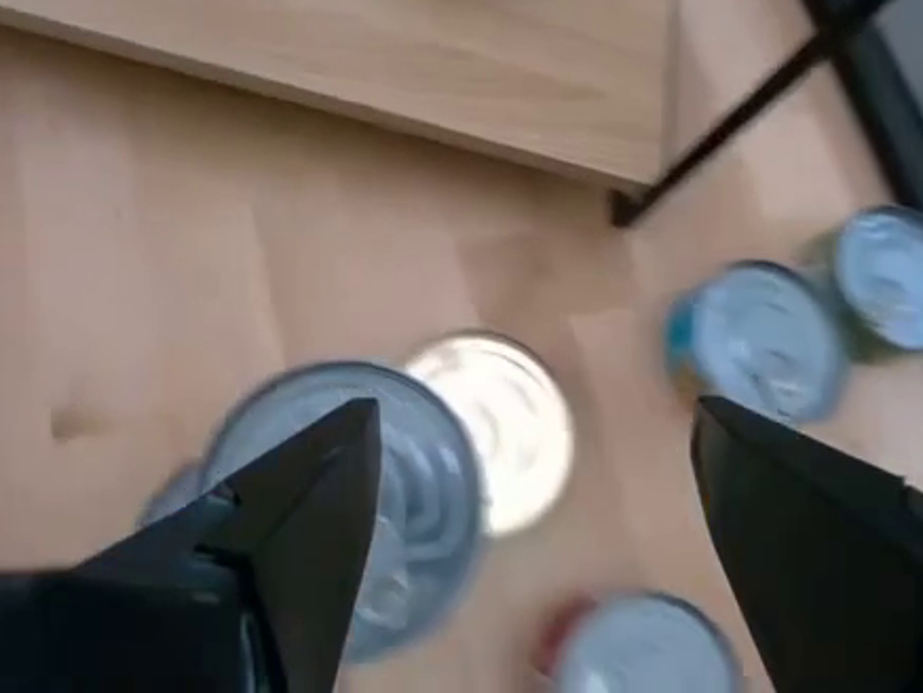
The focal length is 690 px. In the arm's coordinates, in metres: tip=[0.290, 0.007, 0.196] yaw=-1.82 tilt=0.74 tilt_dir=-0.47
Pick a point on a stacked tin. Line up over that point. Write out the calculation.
Stacked tin: at (425, 487)
Going straight down, the gripper lands at: (435, 493)
Error right in the image ≈ -0.003 m
Error up in the image ≈ 0.001 m
Image right, in the arm's axes = (cos(yaw), sin(yaw)) = (cos(-1.82), sin(-1.82)) = (-0.247, -0.969)
Image up, in the arm's axes = (-sin(yaw), cos(yaw)) = (0.969, -0.247)
Move = error right * image right + error up * image up = -0.003 * (-0.247, -0.969) + 0.001 * (0.969, -0.247) = (0.002, 0.003) m
Target = tip + move = (0.290, 0.007) + (0.002, 0.003) = (0.292, 0.010) m
Length of the move = sqrt(0.002^2 + 0.003^2) = 0.004 m
Already lined up (within 0.02 m)? 0.004 < 0.02, so yes
